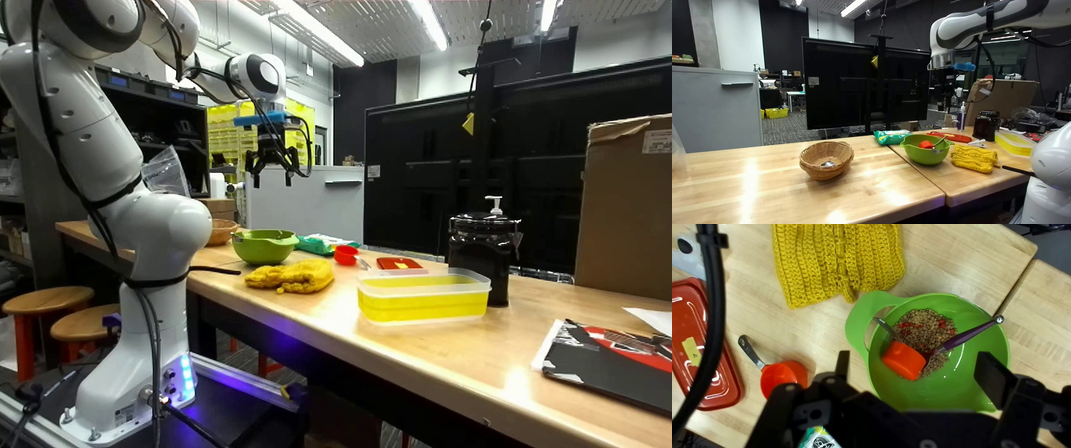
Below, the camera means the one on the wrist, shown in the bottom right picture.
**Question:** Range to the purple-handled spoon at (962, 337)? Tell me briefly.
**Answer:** From the viewpoint of this photo, the purple-handled spoon at (962, 337) is 31 cm away.

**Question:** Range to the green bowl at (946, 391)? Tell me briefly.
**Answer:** From the viewpoint of this photo, the green bowl at (946, 391) is 37 cm away.

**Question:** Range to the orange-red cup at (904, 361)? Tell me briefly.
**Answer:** From the viewpoint of this photo, the orange-red cup at (904, 361) is 32 cm away.

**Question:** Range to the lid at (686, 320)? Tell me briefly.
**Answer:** From the viewpoint of this photo, the lid at (686, 320) is 40 cm away.

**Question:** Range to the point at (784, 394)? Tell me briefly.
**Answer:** From the viewpoint of this photo, the point at (784, 394) is 10 cm away.

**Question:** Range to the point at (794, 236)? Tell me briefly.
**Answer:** From the viewpoint of this photo, the point at (794, 236) is 33 cm away.

